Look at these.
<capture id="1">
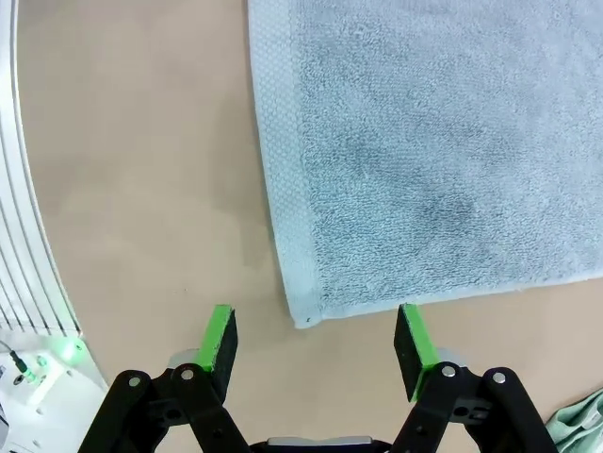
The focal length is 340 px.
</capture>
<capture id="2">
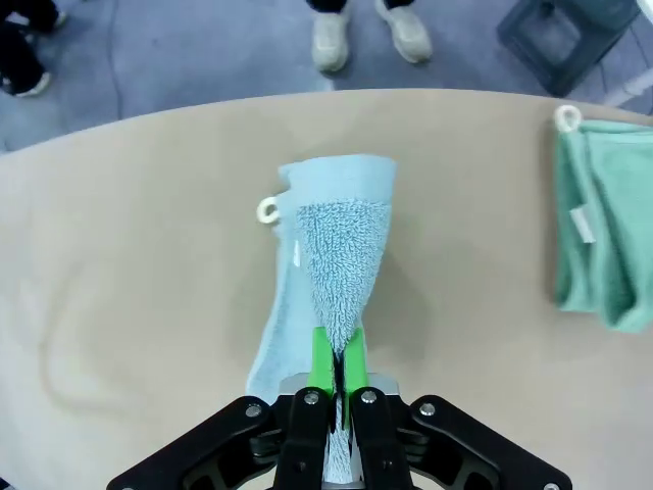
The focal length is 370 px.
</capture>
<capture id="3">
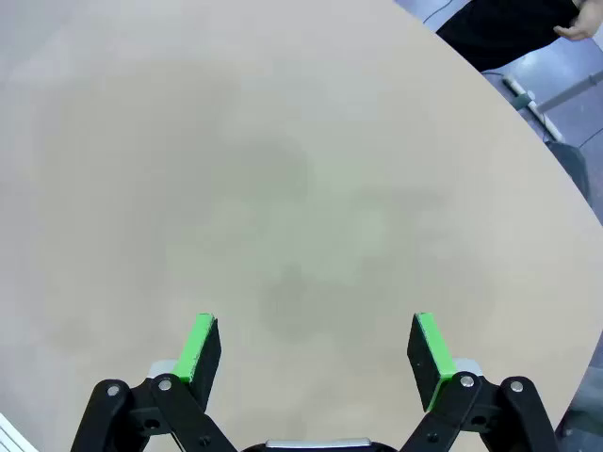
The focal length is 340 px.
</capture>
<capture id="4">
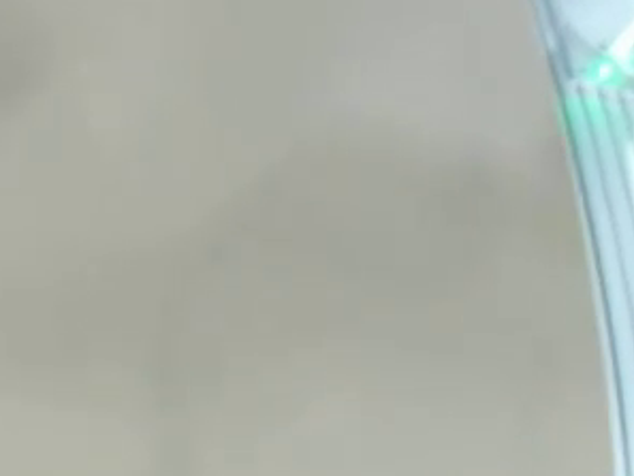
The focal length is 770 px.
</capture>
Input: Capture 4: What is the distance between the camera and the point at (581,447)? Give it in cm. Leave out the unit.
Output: 47.3
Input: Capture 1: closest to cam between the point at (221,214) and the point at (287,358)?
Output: point at (221,214)
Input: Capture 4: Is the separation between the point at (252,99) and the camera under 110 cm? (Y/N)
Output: Y
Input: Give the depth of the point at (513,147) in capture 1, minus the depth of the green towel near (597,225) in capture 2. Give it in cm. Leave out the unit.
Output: -7.9
